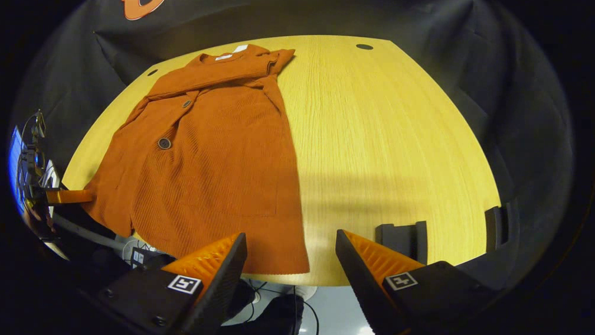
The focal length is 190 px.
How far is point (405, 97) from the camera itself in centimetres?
29.1

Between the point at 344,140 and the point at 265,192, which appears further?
the point at 344,140

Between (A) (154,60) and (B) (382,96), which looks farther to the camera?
(A) (154,60)

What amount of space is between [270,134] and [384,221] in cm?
19.3

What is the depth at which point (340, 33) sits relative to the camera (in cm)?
53.7

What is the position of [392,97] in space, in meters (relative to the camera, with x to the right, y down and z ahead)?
(0.175, -0.142, 0.293)

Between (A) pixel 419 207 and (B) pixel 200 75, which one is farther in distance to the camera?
(B) pixel 200 75

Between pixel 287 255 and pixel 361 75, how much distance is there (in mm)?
392

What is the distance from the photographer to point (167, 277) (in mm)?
63

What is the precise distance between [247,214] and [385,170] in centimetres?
17.1

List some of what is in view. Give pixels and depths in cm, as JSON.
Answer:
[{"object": "table", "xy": [395, 135], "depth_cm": 24.3}, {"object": "collar", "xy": [223, 58], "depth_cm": 45.3}]

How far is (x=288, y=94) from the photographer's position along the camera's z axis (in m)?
0.318

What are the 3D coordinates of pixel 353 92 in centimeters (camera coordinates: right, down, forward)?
(10.3, -15.2, 30.7)

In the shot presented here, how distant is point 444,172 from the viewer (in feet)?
0.654

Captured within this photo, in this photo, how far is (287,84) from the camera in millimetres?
340

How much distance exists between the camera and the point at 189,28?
0.474m

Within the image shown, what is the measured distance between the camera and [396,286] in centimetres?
6.3

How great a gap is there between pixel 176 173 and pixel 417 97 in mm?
433
